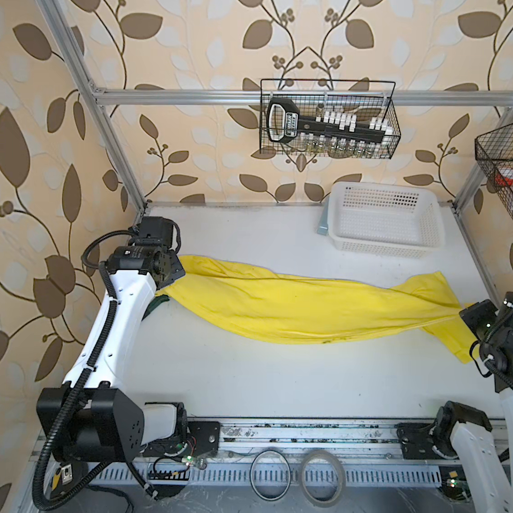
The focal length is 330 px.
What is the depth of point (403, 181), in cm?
119.2
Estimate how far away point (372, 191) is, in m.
1.16
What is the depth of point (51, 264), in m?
0.79
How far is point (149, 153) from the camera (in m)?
1.10
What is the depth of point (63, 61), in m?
0.85
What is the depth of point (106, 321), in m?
0.45
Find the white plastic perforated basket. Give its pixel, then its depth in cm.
(399, 222), 118.0 cm
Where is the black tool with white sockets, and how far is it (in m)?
(285, 124), 0.872 m
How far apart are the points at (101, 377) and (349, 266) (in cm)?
79.3
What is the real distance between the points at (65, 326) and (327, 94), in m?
0.92
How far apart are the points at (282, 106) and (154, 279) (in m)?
0.53
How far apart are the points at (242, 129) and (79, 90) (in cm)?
45.0
